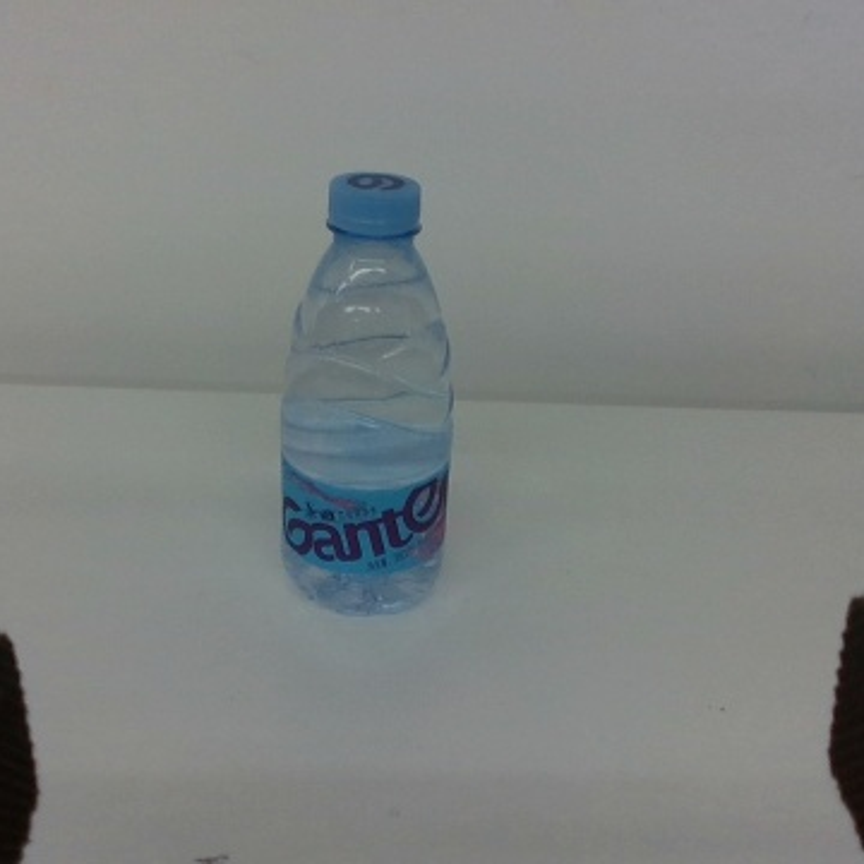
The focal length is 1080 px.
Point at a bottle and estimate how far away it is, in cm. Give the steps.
Pixel: (370, 387)
Edge pixels: (284, 393), (450, 393)
Span in pixels = 450 - 284 = 166 px
True span ≈ 6.2 cm
Distance from the camera = focal length · true span / span in pixels = 1080 · 6.2 / 166 = 40.3 cm
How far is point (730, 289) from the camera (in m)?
0.65
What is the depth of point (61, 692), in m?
0.39
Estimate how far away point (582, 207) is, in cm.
62.0
